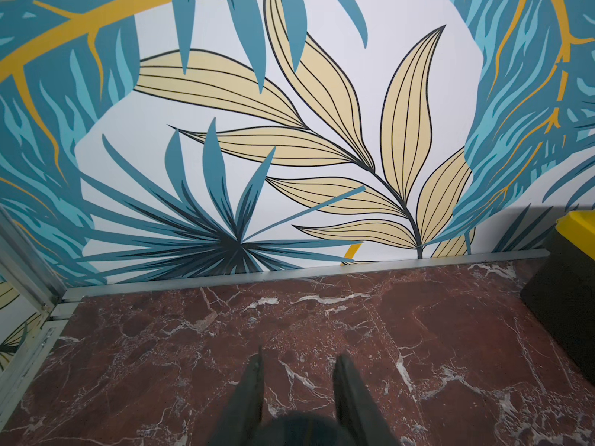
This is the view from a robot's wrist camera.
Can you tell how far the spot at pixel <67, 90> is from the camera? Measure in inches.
About 10.8 in from the camera.
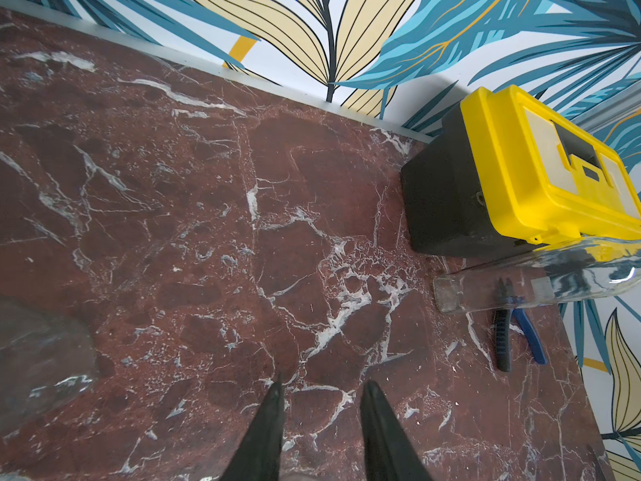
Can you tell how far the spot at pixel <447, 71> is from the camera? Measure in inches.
About 17.0 in from the camera.
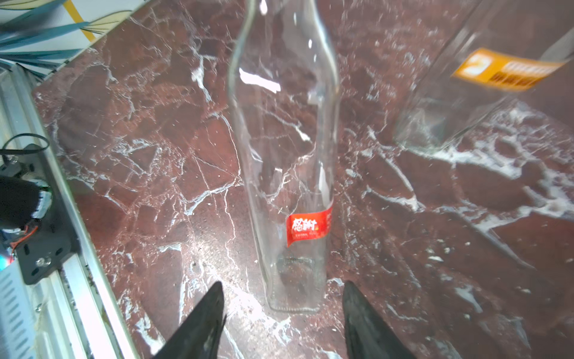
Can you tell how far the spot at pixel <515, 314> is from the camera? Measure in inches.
About 7.4 in from the camera.
